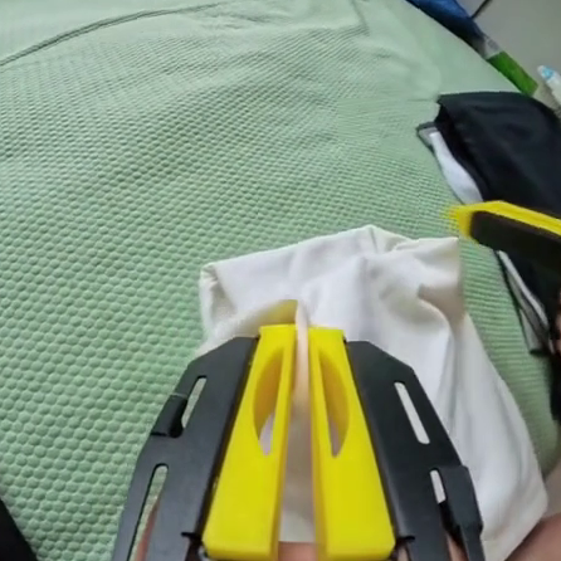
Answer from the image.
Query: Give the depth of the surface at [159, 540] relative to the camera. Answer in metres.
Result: About 0.054 m from the camera.
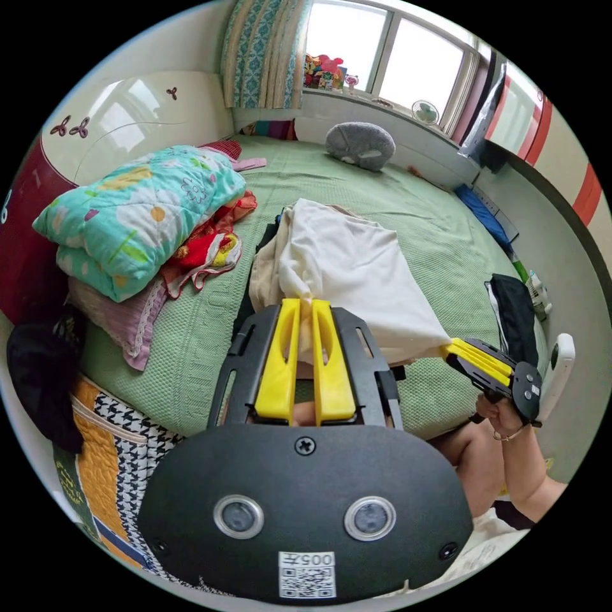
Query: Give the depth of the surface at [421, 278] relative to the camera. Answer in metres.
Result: About 0.483 m from the camera.
